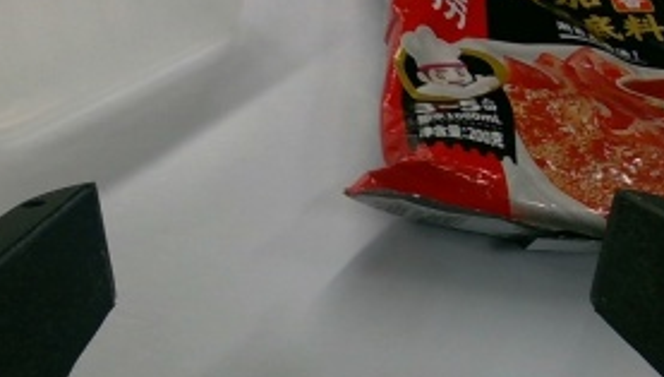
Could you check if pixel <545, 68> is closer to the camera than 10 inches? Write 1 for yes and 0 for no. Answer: 1
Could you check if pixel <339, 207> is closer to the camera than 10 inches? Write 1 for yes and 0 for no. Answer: 1
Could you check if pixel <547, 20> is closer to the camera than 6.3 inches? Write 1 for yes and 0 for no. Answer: 0
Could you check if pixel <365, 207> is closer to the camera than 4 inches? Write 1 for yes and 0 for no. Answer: 0
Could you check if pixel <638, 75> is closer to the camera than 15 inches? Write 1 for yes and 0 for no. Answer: 1
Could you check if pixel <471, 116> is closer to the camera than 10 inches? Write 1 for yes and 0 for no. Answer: 1
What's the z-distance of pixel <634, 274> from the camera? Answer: 3.4 inches
